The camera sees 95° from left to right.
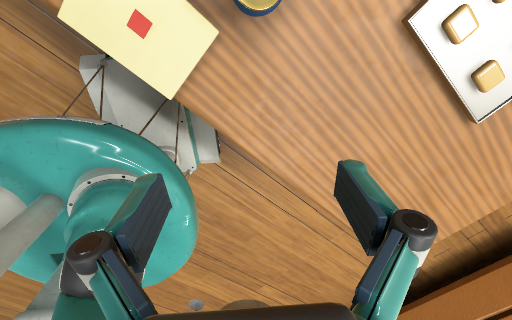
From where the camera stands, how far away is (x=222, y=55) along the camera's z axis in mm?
326

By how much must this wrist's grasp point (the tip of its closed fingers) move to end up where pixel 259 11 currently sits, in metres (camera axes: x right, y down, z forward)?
(0.006, -0.170, 0.112)

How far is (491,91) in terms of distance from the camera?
355mm

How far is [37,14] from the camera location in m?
0.972

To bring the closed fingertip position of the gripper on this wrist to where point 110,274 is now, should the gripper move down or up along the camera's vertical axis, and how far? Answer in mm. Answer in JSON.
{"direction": "down", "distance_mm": 24}

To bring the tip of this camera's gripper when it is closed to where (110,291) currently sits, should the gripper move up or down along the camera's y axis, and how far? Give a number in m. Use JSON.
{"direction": "down", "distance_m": 0.030}

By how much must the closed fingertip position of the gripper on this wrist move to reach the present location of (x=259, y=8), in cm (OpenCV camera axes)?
(0.6, -15.8, 8.8)

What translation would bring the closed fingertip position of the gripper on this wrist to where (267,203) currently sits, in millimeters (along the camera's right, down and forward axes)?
(78, 273, 1414)

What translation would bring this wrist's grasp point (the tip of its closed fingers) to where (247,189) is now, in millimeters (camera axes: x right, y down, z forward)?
(-51, 173, 1348)

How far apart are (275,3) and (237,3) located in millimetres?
47

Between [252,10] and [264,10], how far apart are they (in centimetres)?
1.3

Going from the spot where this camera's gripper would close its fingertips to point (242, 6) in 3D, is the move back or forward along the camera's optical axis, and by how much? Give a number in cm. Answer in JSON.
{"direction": "forward", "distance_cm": 11.0}

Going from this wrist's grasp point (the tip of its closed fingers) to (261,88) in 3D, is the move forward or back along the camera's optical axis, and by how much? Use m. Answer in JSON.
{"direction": "forward", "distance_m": 0.216}

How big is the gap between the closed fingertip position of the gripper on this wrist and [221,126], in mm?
260

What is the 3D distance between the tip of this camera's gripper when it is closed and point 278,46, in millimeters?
255

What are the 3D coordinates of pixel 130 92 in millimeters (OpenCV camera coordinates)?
(-499, -268, 935)

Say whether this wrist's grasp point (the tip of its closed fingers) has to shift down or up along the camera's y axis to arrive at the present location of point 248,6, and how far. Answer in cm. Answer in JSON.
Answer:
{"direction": "up", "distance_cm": 15.9}

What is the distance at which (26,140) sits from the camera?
42.6 centimetres

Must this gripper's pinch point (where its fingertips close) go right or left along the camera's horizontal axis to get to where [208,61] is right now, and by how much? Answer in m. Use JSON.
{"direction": "left", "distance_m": 0.064}

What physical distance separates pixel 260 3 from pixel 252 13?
0.031 meters
